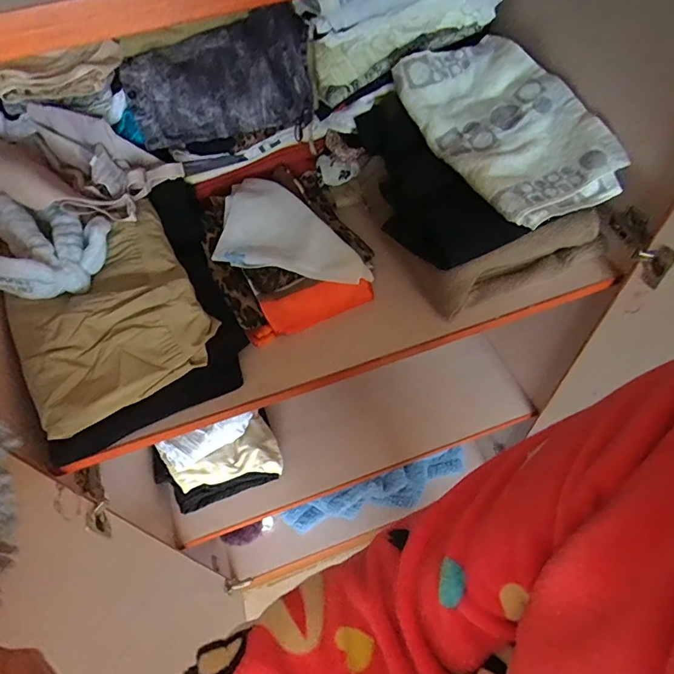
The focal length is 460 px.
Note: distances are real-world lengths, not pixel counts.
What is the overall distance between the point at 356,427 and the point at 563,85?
76.0cm

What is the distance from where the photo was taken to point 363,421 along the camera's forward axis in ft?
3.48

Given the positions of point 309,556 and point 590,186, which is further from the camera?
point 309,556

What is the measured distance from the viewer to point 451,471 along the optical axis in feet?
4.77

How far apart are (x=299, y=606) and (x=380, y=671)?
0.07 metres

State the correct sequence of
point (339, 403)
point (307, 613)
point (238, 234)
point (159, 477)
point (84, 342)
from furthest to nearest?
point (339, 403) > point (159, 477) > point (238, 234) > point (84, 342) > point (307, 613)

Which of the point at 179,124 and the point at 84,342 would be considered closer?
the point at 84,342

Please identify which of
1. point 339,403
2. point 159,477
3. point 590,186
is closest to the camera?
point 590,186

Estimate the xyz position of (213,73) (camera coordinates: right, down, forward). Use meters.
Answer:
(-0.194, -0.414, 0.715)

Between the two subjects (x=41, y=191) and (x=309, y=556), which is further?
(x=309, y=556)

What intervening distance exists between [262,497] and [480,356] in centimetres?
61.4

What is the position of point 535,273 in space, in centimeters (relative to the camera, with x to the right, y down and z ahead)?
(29.0, -9.3, 66.7)

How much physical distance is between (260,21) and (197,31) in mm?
112

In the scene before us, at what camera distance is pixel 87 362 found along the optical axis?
533 mm

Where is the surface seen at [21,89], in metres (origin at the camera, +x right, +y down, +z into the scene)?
(-0.468, -0.367, 0.676)

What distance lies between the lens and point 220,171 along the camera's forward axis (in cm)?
79.5

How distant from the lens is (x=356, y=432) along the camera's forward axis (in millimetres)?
1071

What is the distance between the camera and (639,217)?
0.60m

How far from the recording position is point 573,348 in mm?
959

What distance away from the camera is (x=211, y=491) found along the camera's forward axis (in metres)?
0.95

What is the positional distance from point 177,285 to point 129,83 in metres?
0.36

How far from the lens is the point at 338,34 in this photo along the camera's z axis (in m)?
0.68

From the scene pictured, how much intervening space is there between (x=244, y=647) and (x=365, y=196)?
67.3cm
